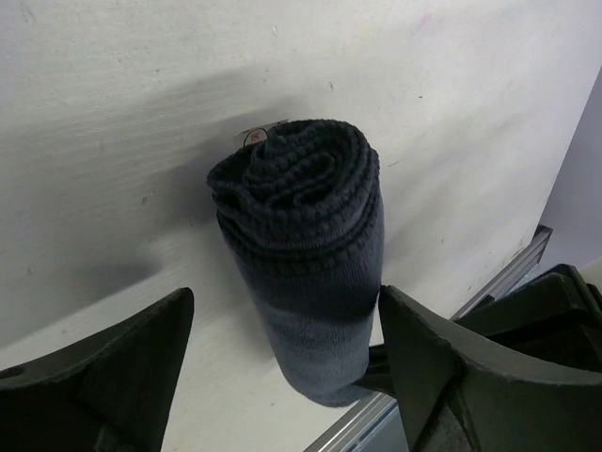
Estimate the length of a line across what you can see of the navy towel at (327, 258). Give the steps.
Actual size ≈ 5.2 cm
Endpoints: (251, 291), (383, 235)
Size in the image = sqrt((383 - 251)^2 + (291 - 235)^2) = 143 px
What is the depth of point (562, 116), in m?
0.423
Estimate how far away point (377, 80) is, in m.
0.195
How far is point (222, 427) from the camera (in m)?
0.244
